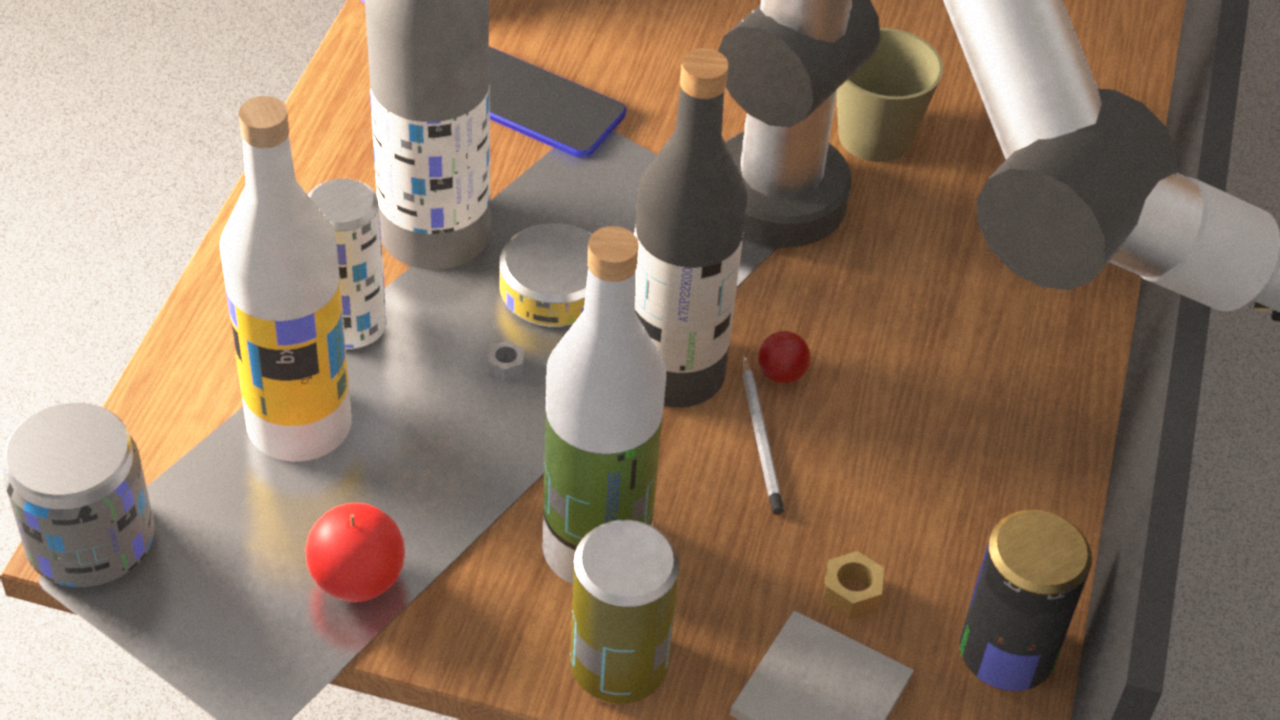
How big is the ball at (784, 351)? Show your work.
True size ≈ 3.9 cm
Edge pixels: (784, 331), (784, 383)
Apparent size = 383 − 331 = 52 px
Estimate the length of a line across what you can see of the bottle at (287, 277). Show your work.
True size ≈ 7.4 cm
Edge pixels: (226, 284), (338, 272)
Apparent size = √((338 − 226)² + (284 − 272)²) = 113 px
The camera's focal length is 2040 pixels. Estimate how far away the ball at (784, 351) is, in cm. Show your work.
Distance from the camera = focal length × true size / apparent size = 2040 × 3.9 / 52 = 153.0 cm
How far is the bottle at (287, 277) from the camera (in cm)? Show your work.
Distance from the camera = focal length × true size / apparent size = 2040 × 7.4 / 113 = 133.6 cm
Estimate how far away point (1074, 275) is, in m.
1.23
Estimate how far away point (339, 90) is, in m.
1.74
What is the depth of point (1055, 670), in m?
1.39
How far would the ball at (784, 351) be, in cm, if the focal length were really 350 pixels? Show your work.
Distance from the camera = focal length × true size / apparent size = 350 × 3.9 / 52 = 26.2 cm
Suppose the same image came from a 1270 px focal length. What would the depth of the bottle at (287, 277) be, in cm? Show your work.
Distance from the camera = focal length × true size / apparent size = 1270 × 7.4 / 113 = 83.2 cm
